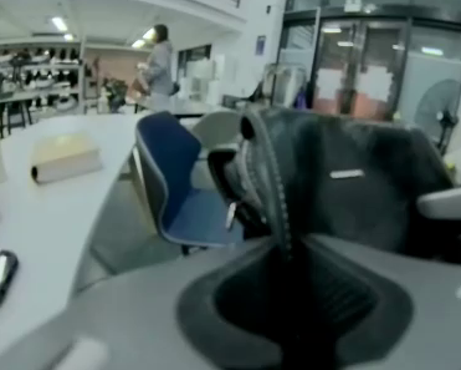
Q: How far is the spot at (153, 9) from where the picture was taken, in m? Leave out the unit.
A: 2.90
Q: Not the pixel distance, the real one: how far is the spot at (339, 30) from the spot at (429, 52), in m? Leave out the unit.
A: 1.61
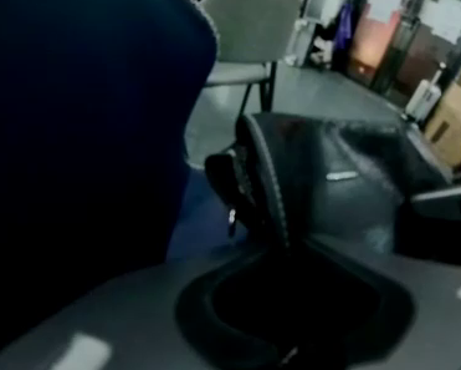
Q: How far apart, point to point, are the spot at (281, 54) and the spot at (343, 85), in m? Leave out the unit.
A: 2.00
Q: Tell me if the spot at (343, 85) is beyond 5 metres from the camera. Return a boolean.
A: false
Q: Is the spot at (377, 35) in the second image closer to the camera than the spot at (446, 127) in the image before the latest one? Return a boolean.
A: false
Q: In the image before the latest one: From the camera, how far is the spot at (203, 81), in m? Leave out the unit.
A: 4.48
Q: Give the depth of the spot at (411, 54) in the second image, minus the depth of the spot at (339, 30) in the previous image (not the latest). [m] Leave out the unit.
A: -0.94
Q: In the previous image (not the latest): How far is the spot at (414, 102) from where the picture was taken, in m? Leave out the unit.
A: 1.68
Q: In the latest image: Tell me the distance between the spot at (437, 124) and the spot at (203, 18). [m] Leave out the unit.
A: 2.15
